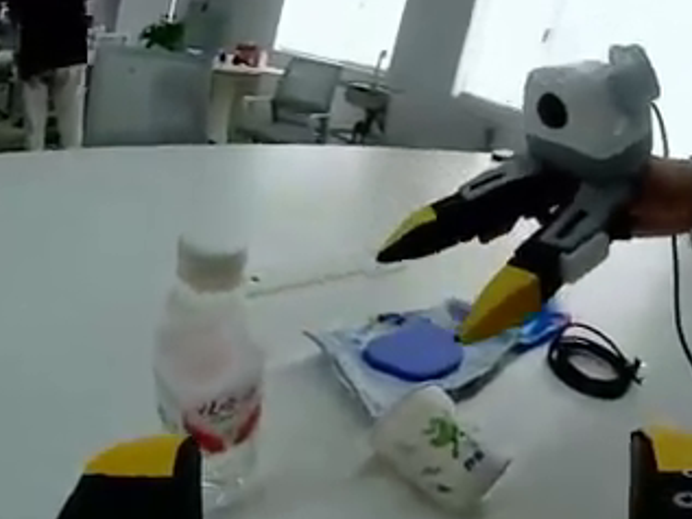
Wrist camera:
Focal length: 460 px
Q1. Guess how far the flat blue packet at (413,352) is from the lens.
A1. 434 mm.

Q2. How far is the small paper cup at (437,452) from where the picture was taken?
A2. 272 mm.

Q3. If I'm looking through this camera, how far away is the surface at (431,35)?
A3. 2937 mm.

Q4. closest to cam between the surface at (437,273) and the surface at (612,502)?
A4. The surface at (612,502).

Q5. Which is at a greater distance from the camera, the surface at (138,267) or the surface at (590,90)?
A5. The surface at (138,267).

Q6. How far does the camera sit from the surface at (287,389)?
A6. 375 mm.

